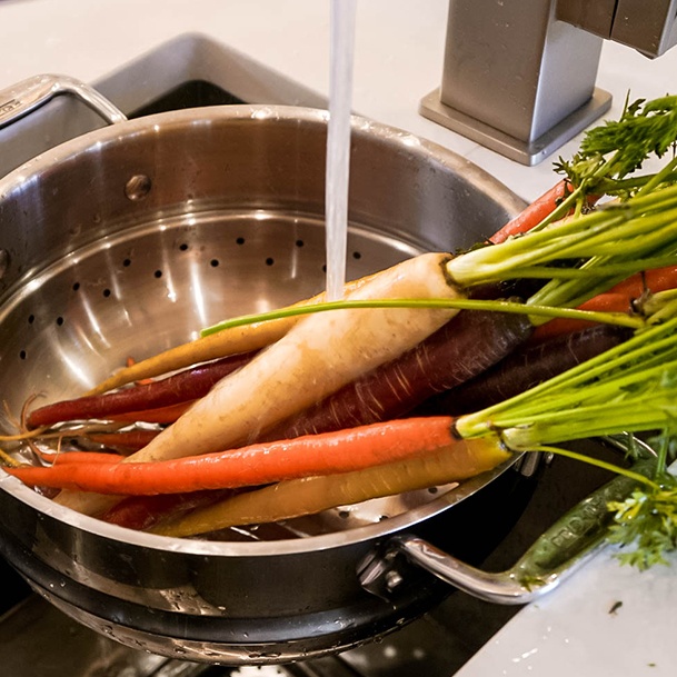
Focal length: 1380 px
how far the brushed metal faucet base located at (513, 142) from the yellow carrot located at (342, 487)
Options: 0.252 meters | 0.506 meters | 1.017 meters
0.252 meters
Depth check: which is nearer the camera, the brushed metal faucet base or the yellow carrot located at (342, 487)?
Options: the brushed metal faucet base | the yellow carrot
the yellow carrot
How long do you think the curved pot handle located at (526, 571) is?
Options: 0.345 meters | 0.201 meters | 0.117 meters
0.117 meters
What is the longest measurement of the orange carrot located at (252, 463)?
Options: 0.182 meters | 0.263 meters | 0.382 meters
0.182 meters
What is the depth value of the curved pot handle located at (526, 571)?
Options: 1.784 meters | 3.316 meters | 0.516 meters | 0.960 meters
0.516 meters
